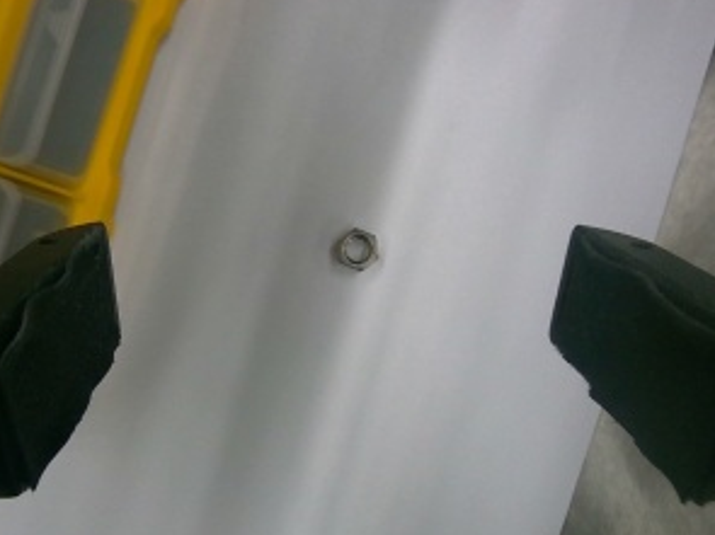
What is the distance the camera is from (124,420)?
0.286 m

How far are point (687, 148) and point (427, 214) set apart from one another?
156mm

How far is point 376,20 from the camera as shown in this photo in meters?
0.298

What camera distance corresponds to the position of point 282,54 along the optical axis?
296 millimetres

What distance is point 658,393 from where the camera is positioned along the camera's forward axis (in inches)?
3.11

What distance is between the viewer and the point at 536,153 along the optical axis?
0.297m

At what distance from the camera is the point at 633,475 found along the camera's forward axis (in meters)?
0.294

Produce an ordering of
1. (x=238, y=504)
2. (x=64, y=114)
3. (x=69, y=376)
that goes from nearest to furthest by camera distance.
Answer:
(x=69, y=376) < (x=64, y=114) < (x=238, y=504)

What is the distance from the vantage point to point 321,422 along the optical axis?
11.39 inches

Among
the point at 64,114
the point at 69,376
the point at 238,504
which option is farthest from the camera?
the point at 238,504

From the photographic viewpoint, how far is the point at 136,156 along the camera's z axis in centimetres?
29.2

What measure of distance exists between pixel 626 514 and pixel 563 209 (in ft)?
0.536

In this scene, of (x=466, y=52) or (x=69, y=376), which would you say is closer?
(x=69, y=376)

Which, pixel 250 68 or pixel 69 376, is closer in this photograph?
pixel 69 376

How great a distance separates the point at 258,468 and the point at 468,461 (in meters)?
0.115

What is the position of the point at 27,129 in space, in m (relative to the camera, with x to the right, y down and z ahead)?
(-0.130, -0.055, 0.193)

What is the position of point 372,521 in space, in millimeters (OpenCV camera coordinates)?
(7, 139, 288)

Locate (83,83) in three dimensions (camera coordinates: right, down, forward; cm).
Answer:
(-13.2, -8.9, 23.9)

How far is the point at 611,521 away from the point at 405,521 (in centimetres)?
10.6

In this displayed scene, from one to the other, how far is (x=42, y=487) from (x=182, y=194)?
189mm

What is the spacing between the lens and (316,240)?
0.961 ft

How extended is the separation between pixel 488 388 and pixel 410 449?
2.10 inches

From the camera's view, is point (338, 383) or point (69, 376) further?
point (338, 383)
